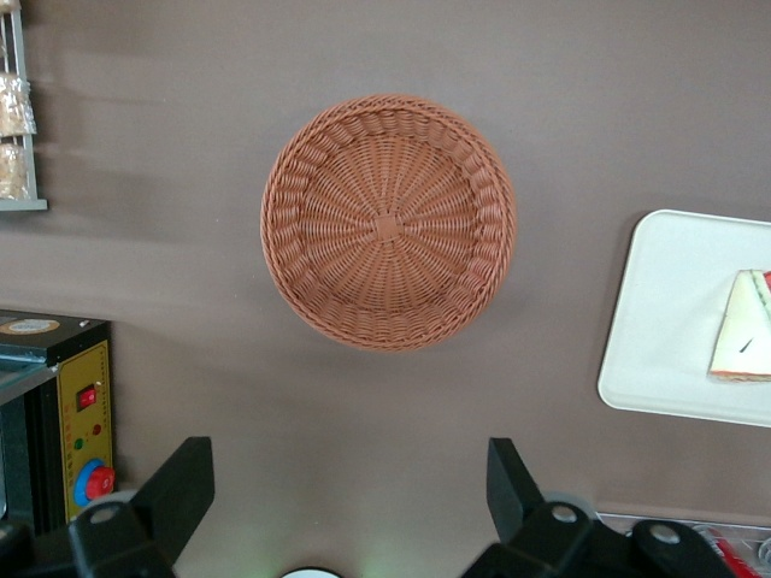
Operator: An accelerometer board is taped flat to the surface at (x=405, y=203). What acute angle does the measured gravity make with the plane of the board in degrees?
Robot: 89 deg
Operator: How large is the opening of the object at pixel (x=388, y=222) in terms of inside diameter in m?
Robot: 0.275 m
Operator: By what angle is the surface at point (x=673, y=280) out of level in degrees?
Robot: 0 deg
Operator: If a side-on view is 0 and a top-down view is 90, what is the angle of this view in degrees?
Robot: 78 deg
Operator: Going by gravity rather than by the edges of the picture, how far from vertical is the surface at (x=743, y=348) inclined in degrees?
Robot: 90 deg
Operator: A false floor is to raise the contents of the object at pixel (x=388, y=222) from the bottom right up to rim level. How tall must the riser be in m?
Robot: 0.047 m
